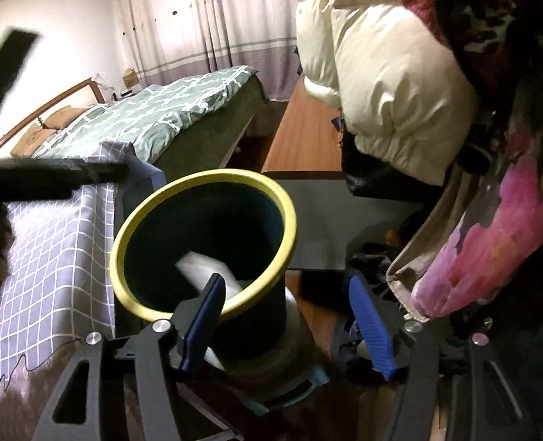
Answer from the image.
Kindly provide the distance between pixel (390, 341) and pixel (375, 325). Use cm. 1.2 cm
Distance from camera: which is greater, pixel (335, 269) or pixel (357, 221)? pixel (335, 269)
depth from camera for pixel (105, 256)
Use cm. 26.4 cm
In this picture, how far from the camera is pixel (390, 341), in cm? 6.7 cm
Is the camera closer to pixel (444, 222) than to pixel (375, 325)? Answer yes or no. no
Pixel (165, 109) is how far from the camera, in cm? 114.5 cm
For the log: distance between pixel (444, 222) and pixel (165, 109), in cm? 136.2 cm
